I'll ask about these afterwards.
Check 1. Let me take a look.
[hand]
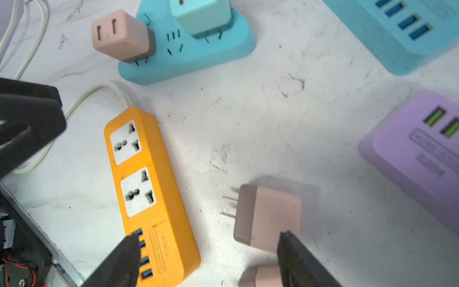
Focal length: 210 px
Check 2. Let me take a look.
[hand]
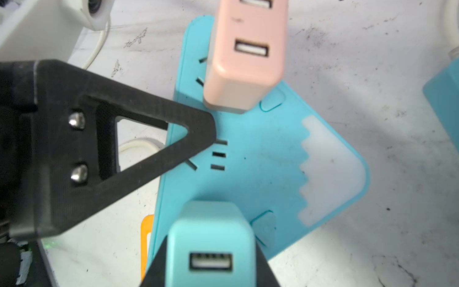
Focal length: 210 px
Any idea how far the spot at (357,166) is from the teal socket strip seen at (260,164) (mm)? 56 mm
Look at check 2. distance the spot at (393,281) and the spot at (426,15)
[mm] 197 mm
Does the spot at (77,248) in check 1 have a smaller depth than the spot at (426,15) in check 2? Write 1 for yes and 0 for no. 0
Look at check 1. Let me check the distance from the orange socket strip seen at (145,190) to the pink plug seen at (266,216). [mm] 108 mm
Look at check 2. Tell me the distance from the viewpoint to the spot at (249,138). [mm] 118 mm
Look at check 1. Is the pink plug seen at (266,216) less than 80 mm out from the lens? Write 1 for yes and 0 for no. 0
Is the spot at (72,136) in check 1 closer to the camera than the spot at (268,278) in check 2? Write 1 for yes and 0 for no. 0
